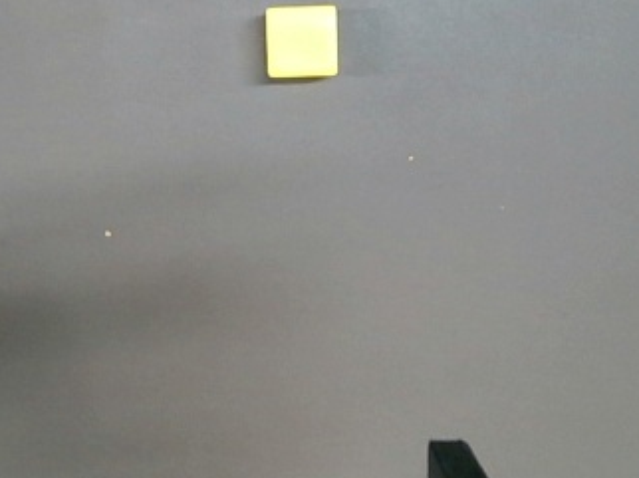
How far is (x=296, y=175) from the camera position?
0.602 meters

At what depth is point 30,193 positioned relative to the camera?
1.941 ft

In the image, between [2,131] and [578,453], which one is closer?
[2,131]

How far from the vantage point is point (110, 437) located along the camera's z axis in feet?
2.103

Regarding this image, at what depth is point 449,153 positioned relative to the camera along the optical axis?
1.984ft

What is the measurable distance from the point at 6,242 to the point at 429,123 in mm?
348

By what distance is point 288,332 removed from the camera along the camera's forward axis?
0.629 m

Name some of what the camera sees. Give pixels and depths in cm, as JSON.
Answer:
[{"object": "yellow block", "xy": [302, 42], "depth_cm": 53.7}]

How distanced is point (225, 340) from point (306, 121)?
0.618 feet

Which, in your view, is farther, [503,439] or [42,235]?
[503,439]

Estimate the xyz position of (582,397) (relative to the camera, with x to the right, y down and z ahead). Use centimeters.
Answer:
(21.2, 12.8, 65.6)

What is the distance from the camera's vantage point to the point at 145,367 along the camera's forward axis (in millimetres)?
629

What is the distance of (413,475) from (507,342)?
136 millimetres

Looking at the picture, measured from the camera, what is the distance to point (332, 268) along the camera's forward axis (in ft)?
2.033

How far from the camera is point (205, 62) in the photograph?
578 mm

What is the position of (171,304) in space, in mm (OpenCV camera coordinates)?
(-120, 52, 618)

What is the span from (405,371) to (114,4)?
0.372 metres
